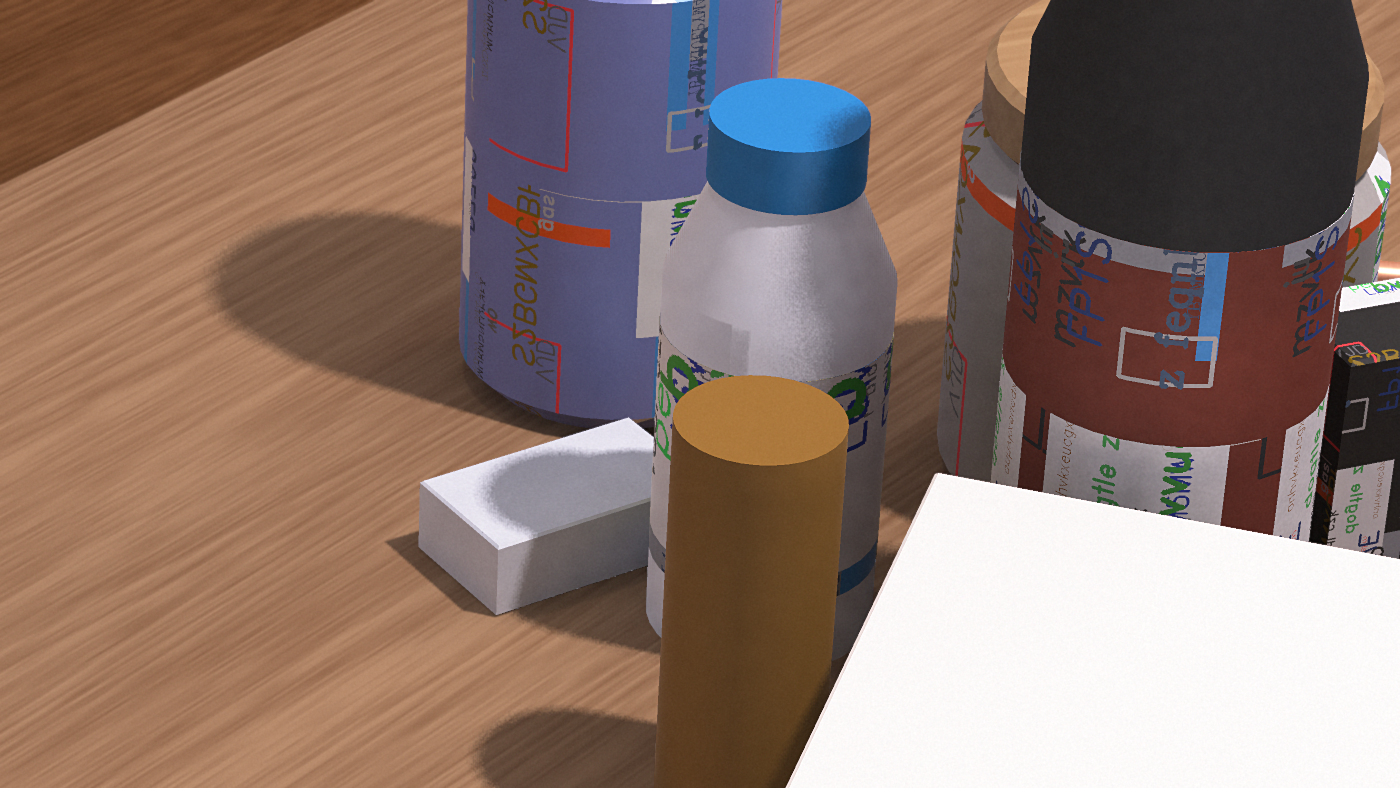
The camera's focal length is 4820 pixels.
Of the spot at <796, 773> and the block at <543, 516>, the shallower in depth is the spot at <796, 773>.
The cylinder at <748, 580> is at a depth of 85.2 cm.
The picture puts the spot at <616, 51> at a depth of 95.1 cm.
From the viewpoint of this photo, the spot at <849, 624> is 93.0 cm away.
The spot at <796, 773> lies at a distance from the cylinder at <748, 580> of about 8.3 cm.
The estimated depth of the spot at <575, 420> from the camera is 99.8 cm.
The 3D distance between the spot at <575, 420> and the block at <543, 516> comes to 6.0 cm.
